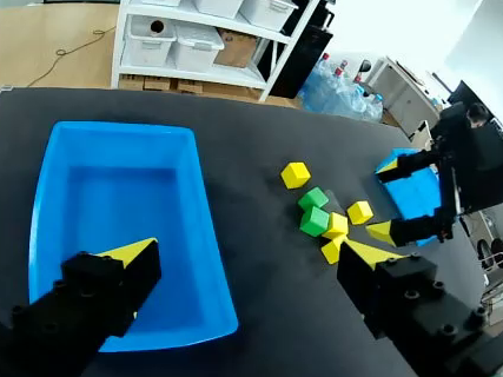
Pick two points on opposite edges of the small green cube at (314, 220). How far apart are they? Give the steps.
Real size ≈ 4.1 cm
Endpoints: (307, 234), (322, 209)
Size in pixels = √((322 - 307)² + (234 - 209)²) = 29 px
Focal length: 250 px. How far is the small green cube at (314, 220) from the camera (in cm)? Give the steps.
Distance from the camera = focal length × real size / size in pixels = 250 × 4.1 / 29 = 35.3 cm
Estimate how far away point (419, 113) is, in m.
2.47
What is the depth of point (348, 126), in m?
0.64
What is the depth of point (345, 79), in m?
1.93
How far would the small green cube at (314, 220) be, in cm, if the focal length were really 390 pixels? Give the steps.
Distance from the camera = focal length × real size / size in pixels = 390 × 4.1 / 29 = 55.1 cm
